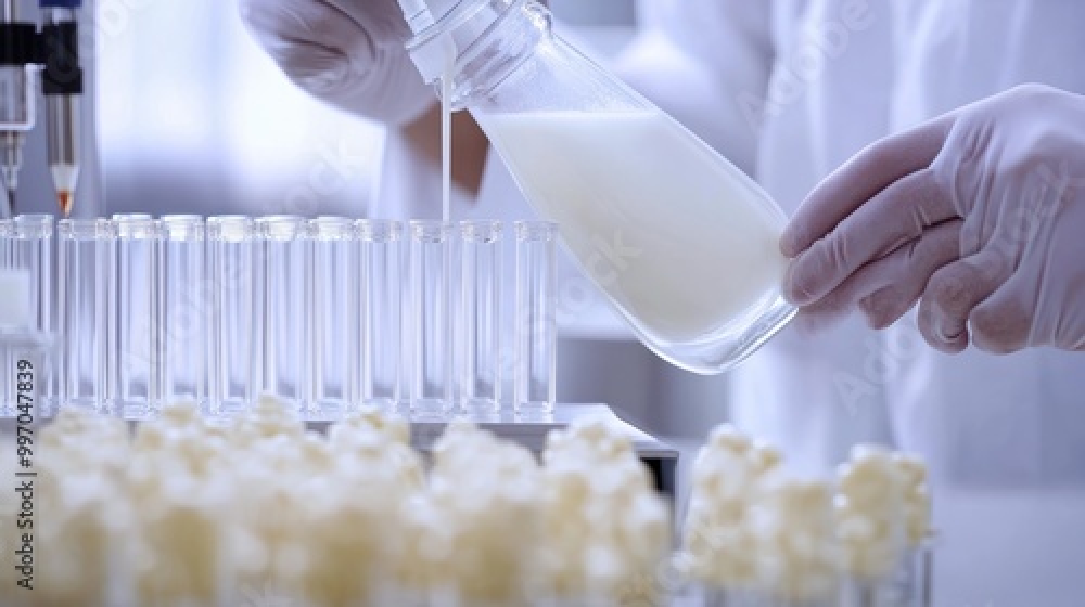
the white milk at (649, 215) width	6 cm.
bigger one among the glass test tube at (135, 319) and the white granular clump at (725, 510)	The glass test tube.
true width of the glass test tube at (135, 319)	2 cm.
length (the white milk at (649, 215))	12 cm.
